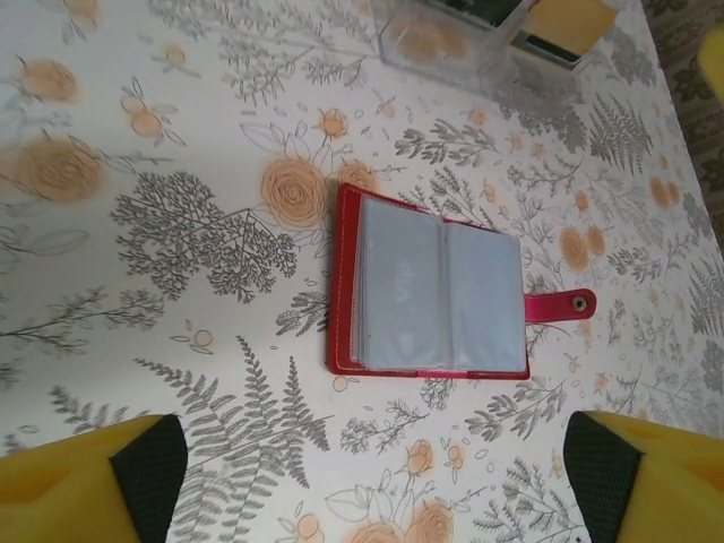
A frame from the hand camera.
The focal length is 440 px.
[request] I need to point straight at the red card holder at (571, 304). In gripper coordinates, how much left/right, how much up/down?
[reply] right: 143 millimeters, down: 84 millimeters
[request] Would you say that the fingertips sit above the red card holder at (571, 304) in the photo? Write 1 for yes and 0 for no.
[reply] 0
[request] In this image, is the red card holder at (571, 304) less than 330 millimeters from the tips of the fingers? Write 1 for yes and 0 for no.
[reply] 1
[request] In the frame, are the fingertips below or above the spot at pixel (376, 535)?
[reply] above
